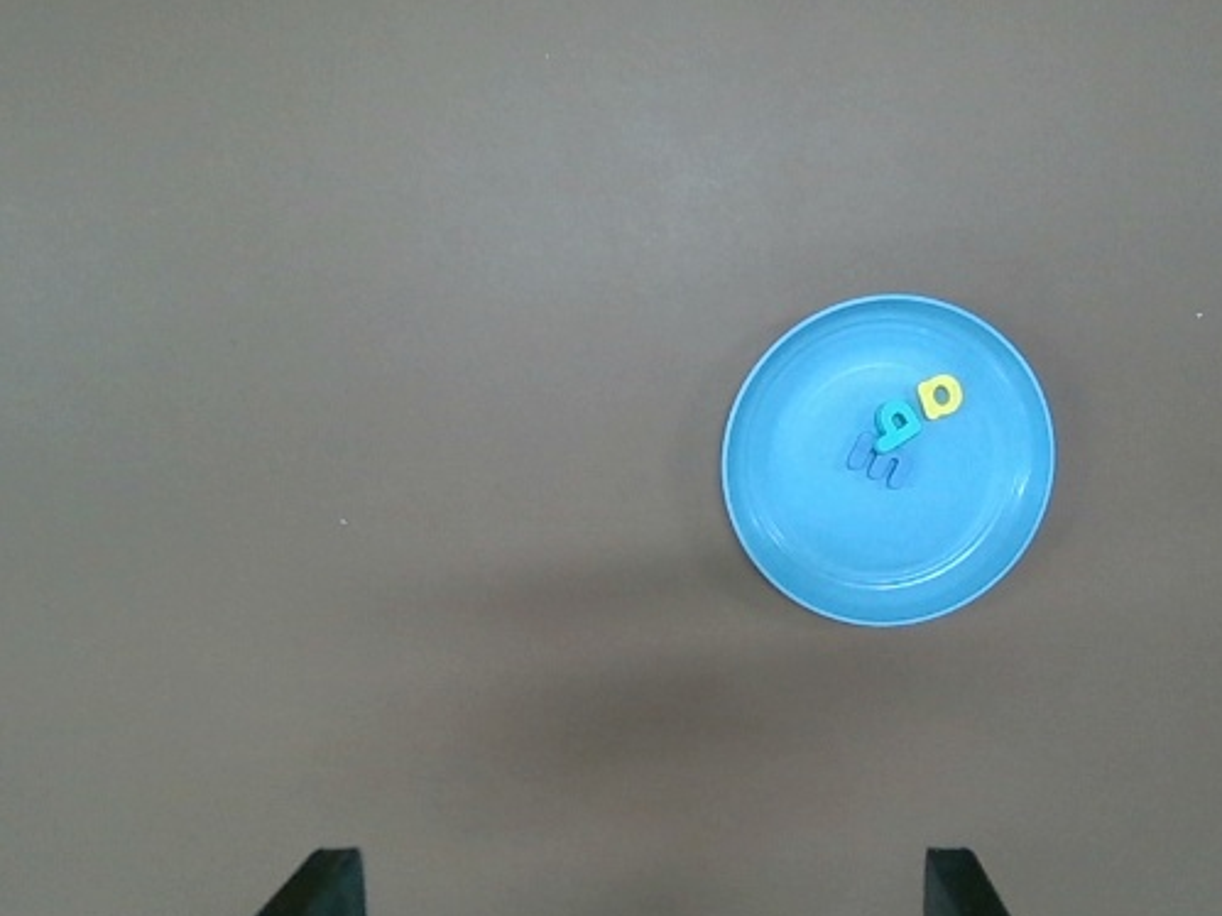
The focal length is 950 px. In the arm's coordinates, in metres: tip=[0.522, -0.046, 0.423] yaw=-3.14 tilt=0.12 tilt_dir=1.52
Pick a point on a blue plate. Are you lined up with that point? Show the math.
Blue plate: at (860, 549)
Where the gripper would land: (695, 468)
Error right in the image ≈ 0.101 m
Error up in the image ≈ -0.052 m
Image right, in the arm's axes = (cos(yaw), sin(yaw)) = (cos(-3.14), sin(-3.14)) = (-1.000, -0.002)
Image up, in the arm's axes = (-sin(yaw), cos(yaw)) = (0.002, -1.000)
Move = error right × image right + error up × image up = 0.101 × (-1.000, -0.002) + (-0.052) × (0.002, -1.000) = (-0.101, 0.052) m
New position = tip + move = (0.522, -0.046) + (-0.101, 0.052) = (0.421, 0.006) m
Distance to move = √((-0.101)² + 0.052²) = 0.114 m
Lined up (within 0.02 m)? 0.114 ≥ 0.02, so no
